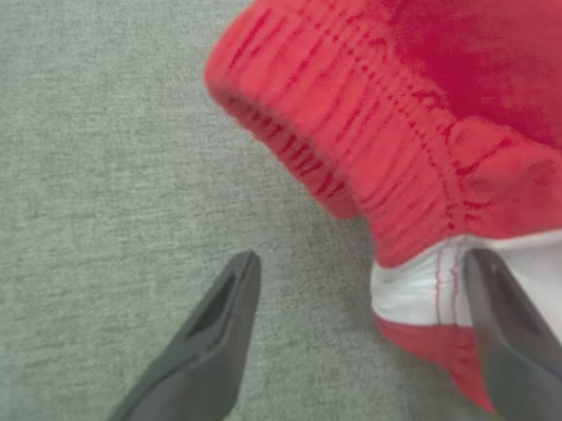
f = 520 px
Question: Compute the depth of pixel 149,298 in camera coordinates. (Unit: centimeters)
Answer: ~12.3 cm

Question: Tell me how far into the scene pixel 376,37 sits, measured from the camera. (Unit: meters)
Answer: ~0.100 m

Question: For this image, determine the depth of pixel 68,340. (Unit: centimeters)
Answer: ~11.7 cm

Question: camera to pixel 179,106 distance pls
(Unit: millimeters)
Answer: ~163 mm

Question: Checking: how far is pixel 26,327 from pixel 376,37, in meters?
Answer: ~0.097 m

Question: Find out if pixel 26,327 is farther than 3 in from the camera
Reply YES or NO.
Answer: YES

